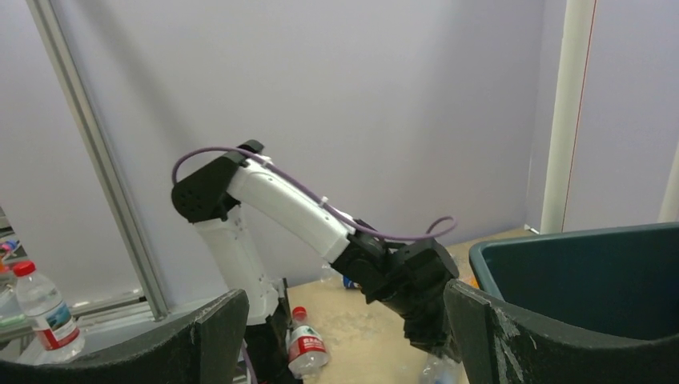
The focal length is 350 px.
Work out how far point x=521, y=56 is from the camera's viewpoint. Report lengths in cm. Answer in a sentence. The estimated depth of point x=521, y=56 from the camera is 85.8 centimeters.
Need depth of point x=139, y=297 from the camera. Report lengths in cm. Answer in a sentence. In this image, the depth of point x=139, y=297 is roughly 90.0 centimeters.
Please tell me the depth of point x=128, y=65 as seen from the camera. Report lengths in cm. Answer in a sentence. Measured from the camera, point x=128, y=65 is 69.3 centimeters away.
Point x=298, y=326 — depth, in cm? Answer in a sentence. Looking through the camera, point x=298, y=326 is about 73.6 centimeters away.
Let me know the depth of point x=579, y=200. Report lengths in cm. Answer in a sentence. The camera sees point x=579, y=200 at a depth of 84.4 centimeters.
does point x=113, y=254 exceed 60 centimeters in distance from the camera yes
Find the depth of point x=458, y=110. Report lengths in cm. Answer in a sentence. The depth of point x=458, y=110 is 88.4 centimeters.
